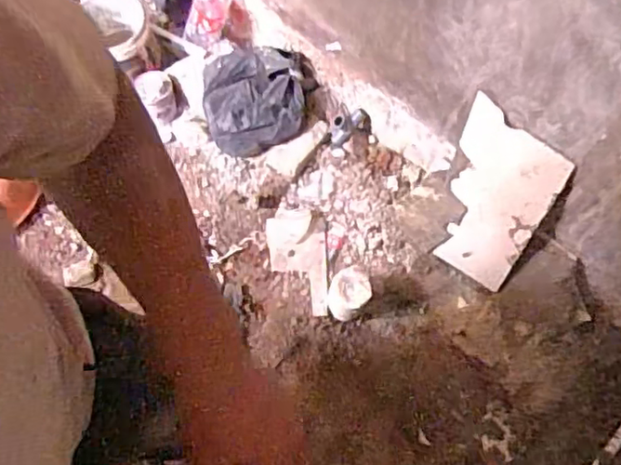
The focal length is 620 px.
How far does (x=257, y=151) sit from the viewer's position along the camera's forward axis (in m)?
1.50

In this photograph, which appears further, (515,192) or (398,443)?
(398,443)

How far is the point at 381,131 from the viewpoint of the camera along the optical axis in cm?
150.9

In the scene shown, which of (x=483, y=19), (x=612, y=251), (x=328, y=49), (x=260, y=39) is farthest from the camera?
(x=260, y=39)

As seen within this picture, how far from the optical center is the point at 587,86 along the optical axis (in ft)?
3.10

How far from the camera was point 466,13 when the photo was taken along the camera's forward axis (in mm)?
1004

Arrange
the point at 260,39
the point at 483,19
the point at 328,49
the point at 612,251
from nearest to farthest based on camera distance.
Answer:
the point at 483,19 → the point at 612,251 → the point at 328,49 → the point at 260,39

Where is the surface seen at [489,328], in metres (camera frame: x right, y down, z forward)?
(0.428, 0.230, 1.474)

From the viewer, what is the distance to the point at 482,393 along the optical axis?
1528mm

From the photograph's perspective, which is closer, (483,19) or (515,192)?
(483,19)

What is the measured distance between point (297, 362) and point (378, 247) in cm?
33.5

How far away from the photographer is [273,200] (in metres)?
1.51

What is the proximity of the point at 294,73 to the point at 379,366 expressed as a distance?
0.75 metres

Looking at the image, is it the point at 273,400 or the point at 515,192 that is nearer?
the point at 515,192

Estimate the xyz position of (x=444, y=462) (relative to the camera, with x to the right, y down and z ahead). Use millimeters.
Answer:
(327, 560, 1500)

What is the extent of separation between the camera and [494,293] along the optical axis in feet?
4.73

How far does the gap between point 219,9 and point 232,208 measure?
1.627 feet

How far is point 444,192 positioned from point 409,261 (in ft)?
0.70

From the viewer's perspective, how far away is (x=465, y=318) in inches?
58.58

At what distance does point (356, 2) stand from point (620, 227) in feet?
2.15

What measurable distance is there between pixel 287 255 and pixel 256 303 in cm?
13.8

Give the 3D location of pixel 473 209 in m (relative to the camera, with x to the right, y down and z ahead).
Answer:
(0.349, -0.049, 1.318)

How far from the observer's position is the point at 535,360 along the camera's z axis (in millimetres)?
1463
